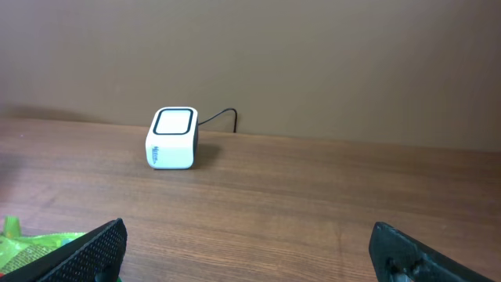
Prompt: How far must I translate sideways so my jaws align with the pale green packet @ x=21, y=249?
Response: left: 0.238 m

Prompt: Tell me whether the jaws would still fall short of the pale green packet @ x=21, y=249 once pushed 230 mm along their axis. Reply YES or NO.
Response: NO

